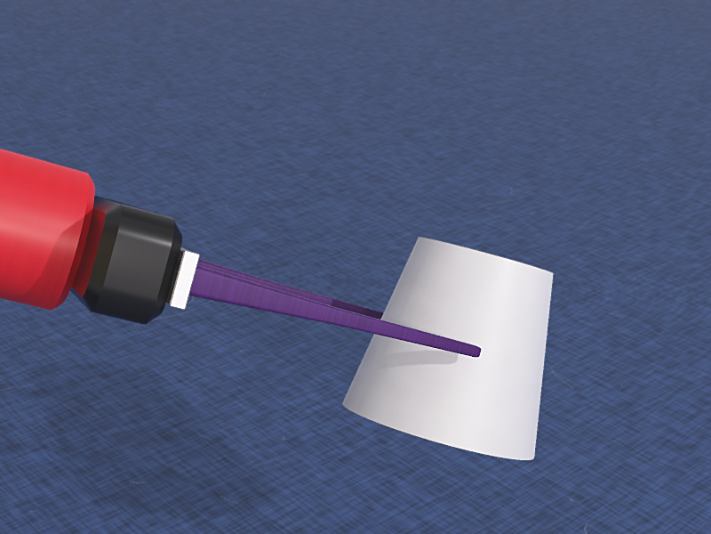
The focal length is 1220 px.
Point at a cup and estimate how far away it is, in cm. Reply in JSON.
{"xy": [455, 383], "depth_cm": 49.6}
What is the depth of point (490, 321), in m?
0.500
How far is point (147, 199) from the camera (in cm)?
109.1
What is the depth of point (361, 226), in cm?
105.8
